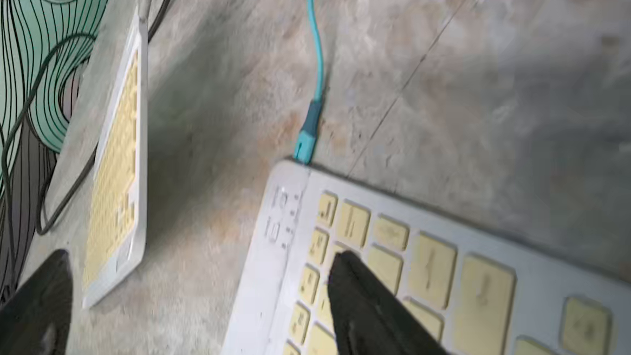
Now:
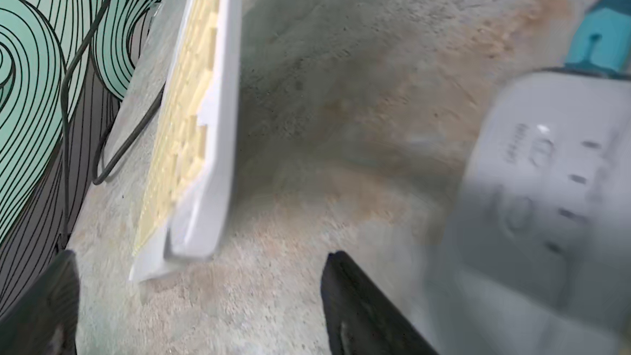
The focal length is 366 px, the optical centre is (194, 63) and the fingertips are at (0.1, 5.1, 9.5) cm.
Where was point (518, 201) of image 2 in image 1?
[275, 225]
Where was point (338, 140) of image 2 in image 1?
[210, 191]
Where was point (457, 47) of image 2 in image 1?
[261, 138]
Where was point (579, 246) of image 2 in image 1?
[290, 244]
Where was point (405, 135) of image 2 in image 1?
[240, 188]
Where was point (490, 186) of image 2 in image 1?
[266, 218]
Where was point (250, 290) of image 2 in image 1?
[166, 295]
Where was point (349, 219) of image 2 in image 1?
[216, 241]
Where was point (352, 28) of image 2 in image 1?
[217, 118]
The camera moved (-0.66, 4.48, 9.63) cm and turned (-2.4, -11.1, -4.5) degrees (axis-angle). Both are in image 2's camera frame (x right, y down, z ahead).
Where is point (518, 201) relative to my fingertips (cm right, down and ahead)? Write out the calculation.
In image 1: (275, 225)
Lens distortion: small
Corrected for the turn = (275, 225) rotated by (2.4, 11.1, 4.5) degrees = (338, 225)
Disparity in x = 338 - 518 = -180 px
Pixels from centre = 338 - 194 = 144 px
Depth = (focal length * move right - pixels from centre * move ahead) / disparity = (366 * (-0.66) - 144 * 9.63) / (-180) = (-241.56 - 1386.72) / (-180) = -1628.28 / (-180) = 9.0 cm
Right of the camera: about 7.9 cm
Down from the camera: about 3.2 cm
Offset = (right, down, depth) - fingertips = (7.9, 3.2, 9.0) - (0.1, 5.1, 9.5) = (7.8, -1.9, -0.5) cm
Between the fingers? no
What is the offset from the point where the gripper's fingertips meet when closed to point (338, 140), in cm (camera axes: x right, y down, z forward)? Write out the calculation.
In image 1: (210, 191)
Lens distortion: small
Corrected for the turn = (210, 191) rotated by (2.4, 11.1, 4.5) degrees = (272, 181)
Disparity in x = 272 - 338 = -66 px
Pixels from centre = 272 - 194 = 78 px
Depth = (focal length * move right - pixels from centre * move ahead) / disparity = (366 * (-0.66) - 78 * 9.63) / (-66) = (-241.56 - 751.14) / (-66) = -992.7 / (-66) = 15.0 cm
Right of the camera: about 5.9 cm
Down from the camera: about 2.9 cm
Offset = (right, down, depth) - fingertips = (5.9, 2.9, 15.0) - (0.1, 5.1, 9.5) = (5.8, -2.2, 5.5) cm
Between the fingers? no
